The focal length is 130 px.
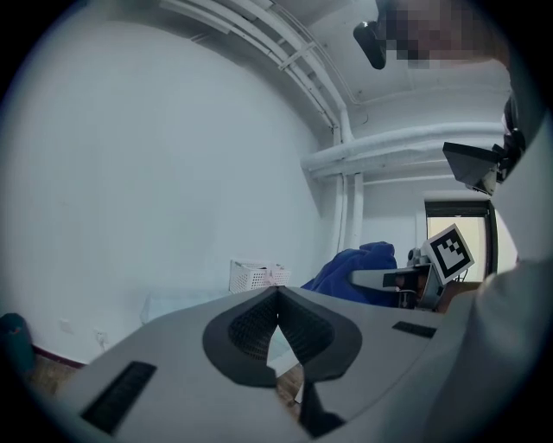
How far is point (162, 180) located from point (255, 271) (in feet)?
2.305

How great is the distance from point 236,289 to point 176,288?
1.143 feet

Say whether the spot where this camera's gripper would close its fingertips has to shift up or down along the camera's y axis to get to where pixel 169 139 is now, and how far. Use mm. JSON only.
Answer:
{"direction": "up", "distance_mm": 522}

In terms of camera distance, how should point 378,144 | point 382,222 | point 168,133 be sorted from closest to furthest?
point 168,133, point 378,144, point 382,222

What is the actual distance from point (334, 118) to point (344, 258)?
5.938ft

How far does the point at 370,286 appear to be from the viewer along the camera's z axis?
156mm

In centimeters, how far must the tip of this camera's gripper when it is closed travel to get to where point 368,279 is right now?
14.1

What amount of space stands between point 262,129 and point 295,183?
0.596 m

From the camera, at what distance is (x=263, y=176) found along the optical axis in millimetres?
997

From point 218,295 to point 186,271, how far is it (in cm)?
23.3

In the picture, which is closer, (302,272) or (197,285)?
(197,285)

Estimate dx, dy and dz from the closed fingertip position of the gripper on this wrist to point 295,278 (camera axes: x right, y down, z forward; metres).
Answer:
(0.180, 0.522, 1.155)

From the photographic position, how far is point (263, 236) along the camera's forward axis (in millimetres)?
1001

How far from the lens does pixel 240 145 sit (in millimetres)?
856

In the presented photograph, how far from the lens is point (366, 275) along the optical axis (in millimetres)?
164

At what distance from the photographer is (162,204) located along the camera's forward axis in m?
0.557

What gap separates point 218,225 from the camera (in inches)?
30.30

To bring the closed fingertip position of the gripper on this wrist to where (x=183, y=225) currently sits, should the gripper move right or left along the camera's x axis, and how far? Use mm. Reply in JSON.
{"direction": "left", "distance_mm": 524}

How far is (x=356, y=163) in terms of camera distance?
106.2 cm

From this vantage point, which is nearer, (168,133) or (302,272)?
(168,133)

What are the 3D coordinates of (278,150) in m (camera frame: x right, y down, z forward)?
(0.018, -0.660, 1.108)

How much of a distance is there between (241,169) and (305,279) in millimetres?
1296

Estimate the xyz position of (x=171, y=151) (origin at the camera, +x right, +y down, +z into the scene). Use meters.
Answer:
(-0.590, -0.394, 0.562)

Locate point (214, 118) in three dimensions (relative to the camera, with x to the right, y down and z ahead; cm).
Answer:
(-42.6, -70.9, 70.9)

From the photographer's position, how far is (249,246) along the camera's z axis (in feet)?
3.007

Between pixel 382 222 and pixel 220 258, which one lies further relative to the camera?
pixel 382 222

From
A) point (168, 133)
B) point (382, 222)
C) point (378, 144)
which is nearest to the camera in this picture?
point (168, 133)
